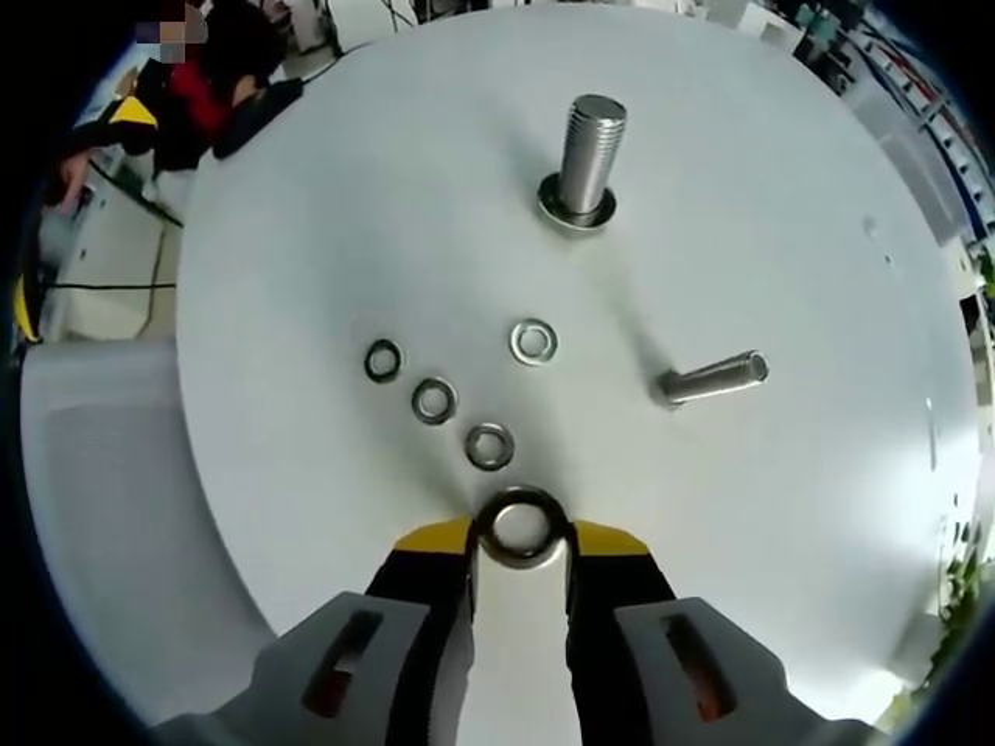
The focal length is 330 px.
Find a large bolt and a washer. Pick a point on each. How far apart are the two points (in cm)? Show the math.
Large bolt: at (576, 195), depth ≈ 11.8 cm
Washer: at (551, 342), depth ≈ 13.7 cm
Offset across the image ≈ 6.1 cm
Depth offset = 13.7 - 11.8 = 1.9 cm
Straight-line distance = √(offset across the image² + depth offset²) = √(6.1² + 1.9²) = 6.4 cm
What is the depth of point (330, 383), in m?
0.138
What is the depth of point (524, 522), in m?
0.125
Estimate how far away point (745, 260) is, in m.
0.141
